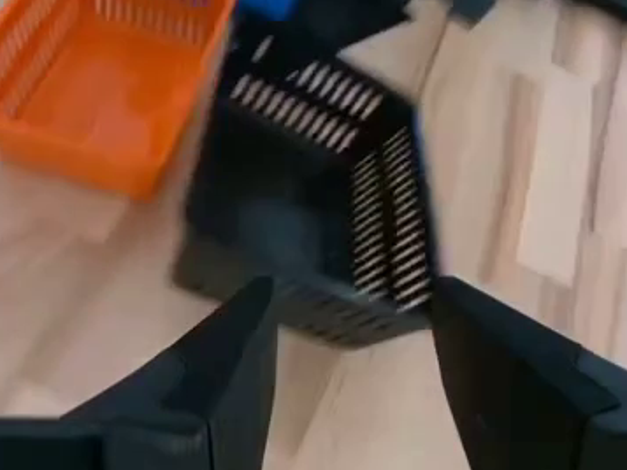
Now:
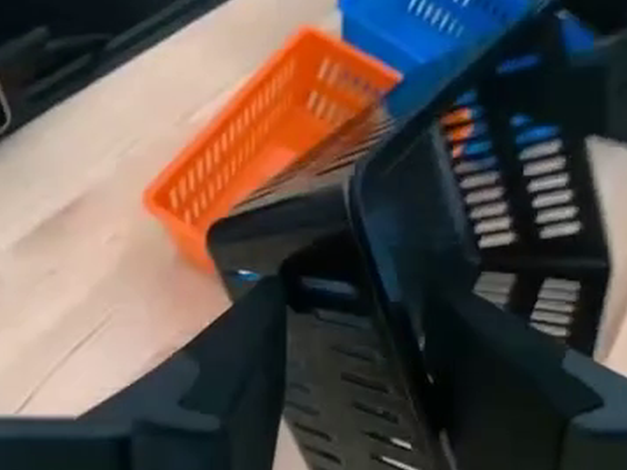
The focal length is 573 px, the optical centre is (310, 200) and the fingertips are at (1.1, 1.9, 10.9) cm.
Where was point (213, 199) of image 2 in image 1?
[26, 98]
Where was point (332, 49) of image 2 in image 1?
out of view
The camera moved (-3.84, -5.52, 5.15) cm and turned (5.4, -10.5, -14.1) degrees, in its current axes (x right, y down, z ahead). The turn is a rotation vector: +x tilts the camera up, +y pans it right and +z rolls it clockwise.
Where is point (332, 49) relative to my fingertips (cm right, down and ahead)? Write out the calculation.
Match in image 1: out of view, so can't triangulate
Depth by eye ≈ 33.1 cm
Right of the camera = (x − centre x) × depth / focal length = (332 − 310) × 33.1 / 573 = 1.3 cm
Down from the camera = (y − centre y) × depth / focal length = (49 − 200) × 33.1 / 573 = -8.7 cm
From the fingertips = (right, down, depth) − fingertips = (1.3, -8.7, 33.1) − (1.1, 1.9, 10.9) = (0.2, -10.6, 22.2) cm
Between the fingers? no
